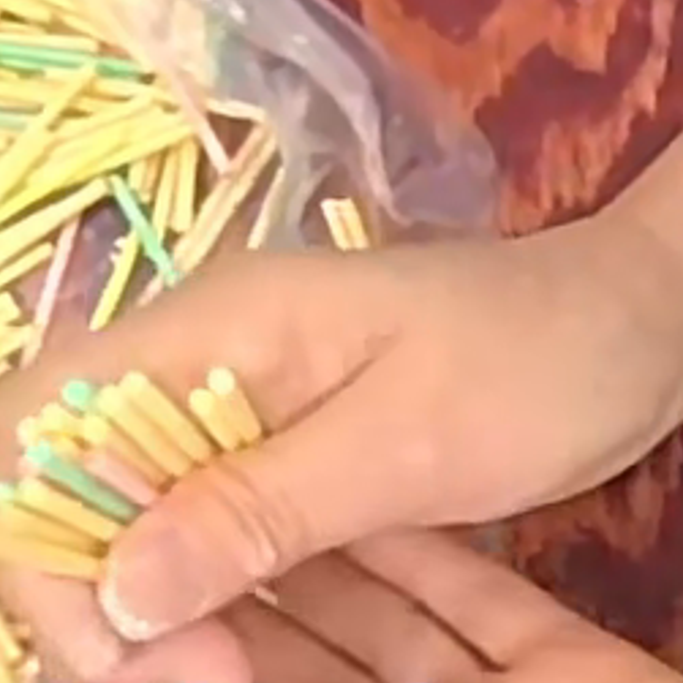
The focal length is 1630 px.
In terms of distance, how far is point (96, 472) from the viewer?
0.252 m

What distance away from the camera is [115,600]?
262mm

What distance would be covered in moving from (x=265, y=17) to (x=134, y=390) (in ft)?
0.553

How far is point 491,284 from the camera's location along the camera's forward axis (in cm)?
27.1

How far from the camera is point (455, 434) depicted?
0.260 m

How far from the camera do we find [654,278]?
283 mm

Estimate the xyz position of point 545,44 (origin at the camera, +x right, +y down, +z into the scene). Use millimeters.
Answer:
(56, -81, 439)

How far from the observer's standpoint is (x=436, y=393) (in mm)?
259

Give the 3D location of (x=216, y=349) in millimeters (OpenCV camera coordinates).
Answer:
(-20, 1, 264)

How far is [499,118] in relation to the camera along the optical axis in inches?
17.04

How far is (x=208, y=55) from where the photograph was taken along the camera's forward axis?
1.380 ft

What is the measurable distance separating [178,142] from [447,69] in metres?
0.076

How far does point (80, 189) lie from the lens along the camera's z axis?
1.413 feet

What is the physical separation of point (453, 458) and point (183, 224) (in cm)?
18.5

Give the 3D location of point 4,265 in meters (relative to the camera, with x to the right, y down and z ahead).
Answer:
(-0.087, -0.020, 0.430)
